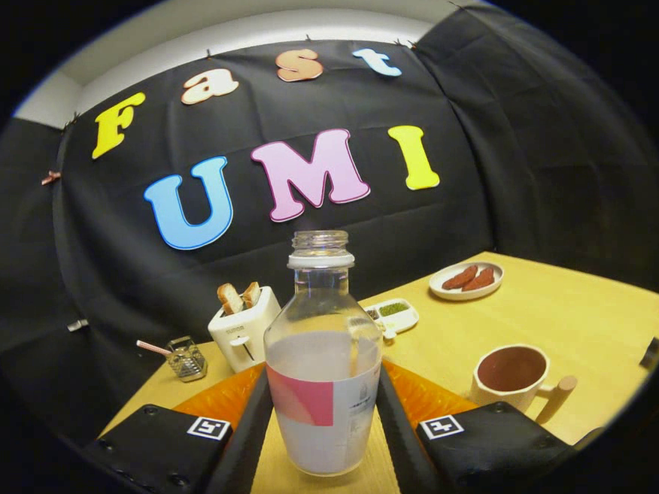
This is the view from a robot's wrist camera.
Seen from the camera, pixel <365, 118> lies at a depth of 0.820 m.
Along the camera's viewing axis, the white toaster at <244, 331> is 0.372 m out.
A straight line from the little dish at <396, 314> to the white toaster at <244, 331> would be 0.308 m long.
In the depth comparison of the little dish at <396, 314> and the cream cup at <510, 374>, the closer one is the cream cup.
